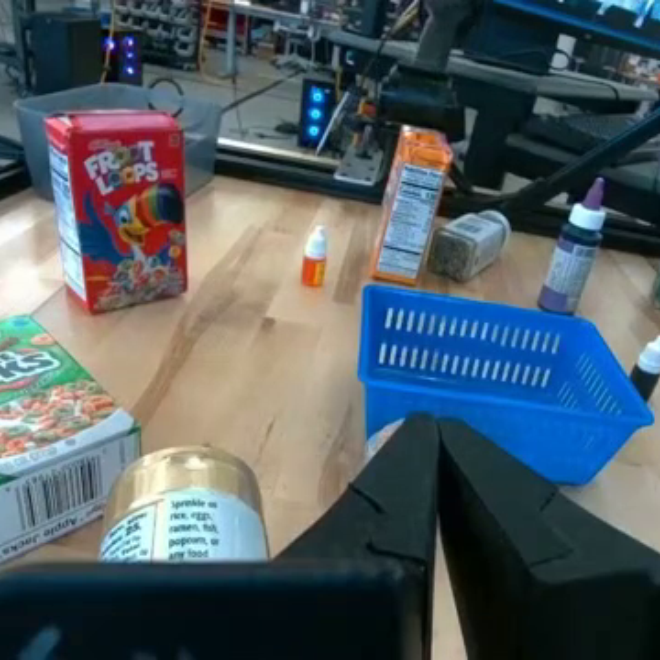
What forward distance along the approach axis separates the fingertips from the green cereal carton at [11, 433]? Use centimetres.
12.9 centimetres
How far should the hand move laterally to line up with the green cereal carton? Use centimetres.
17.1 centimetres left
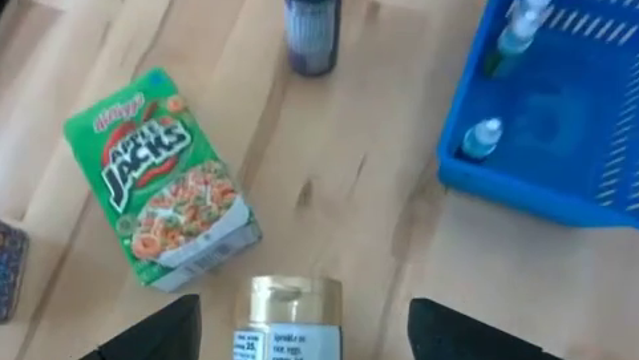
What forward distance along the approach axis separates the fingertips from the tiny white-capped bottle at [482, 136]? Use centimetres.
14.2 centimetres
How far should the hand move laterally to line up with the tiny white-capped bottle at [482, 136]? Use centimetres.
10.7 centimetres right
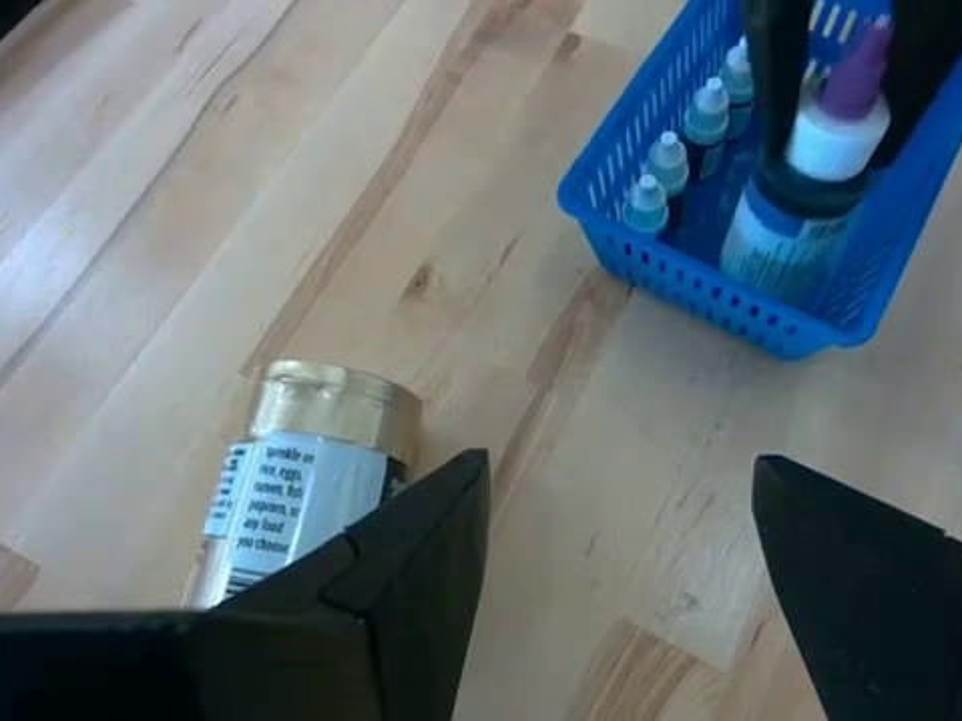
What forward distance along the approach axis separates the fingertips from the gold-lidded tin at [332, 428]? Use centimetres.
8.3 centimetres
How far should the hand move laterally to line up with the gold-lidded tin at [332, 428]? Use centimetres.
8.1 centimetres left
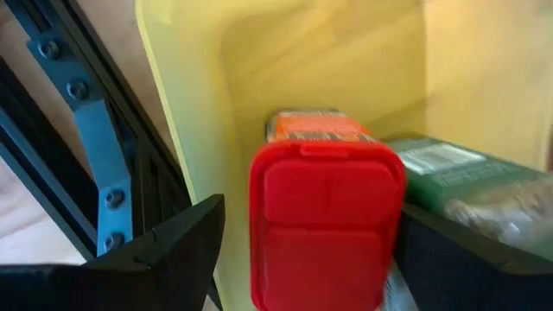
What forward distance along the approach axis separates the fingertips from the yellow bin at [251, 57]? Use centimetres.
6.3 centimetres
How far should the hand move laterally to line up with the yellow bin? Use centimetres.
2.5 centimetres left
